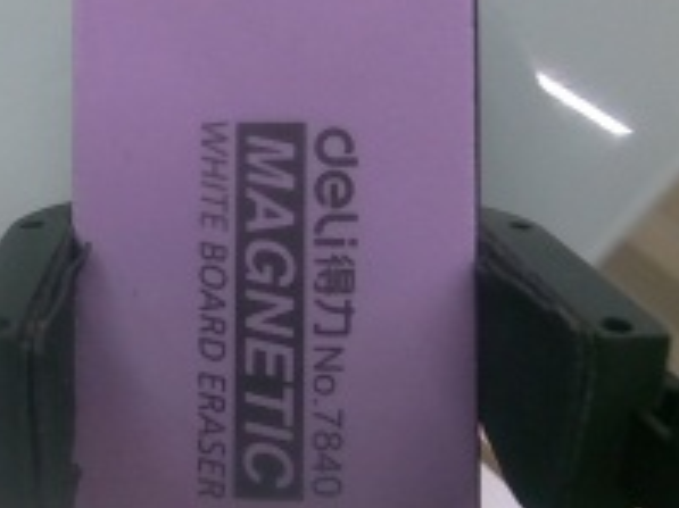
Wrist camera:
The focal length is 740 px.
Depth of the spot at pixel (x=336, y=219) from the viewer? I'd estimate 8.8 centimetres.
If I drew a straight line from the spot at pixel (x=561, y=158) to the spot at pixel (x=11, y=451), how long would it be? The distance is about 8.8 centimetres.
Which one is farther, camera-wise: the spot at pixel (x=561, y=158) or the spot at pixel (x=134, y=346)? The spot at pixel (x=561, y=158) is the more distant one.
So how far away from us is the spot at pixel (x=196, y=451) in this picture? Roughly 8.8 centimetres from the viewpoint.
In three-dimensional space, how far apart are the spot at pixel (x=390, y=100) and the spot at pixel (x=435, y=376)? It comes to 3.2 centimetres.
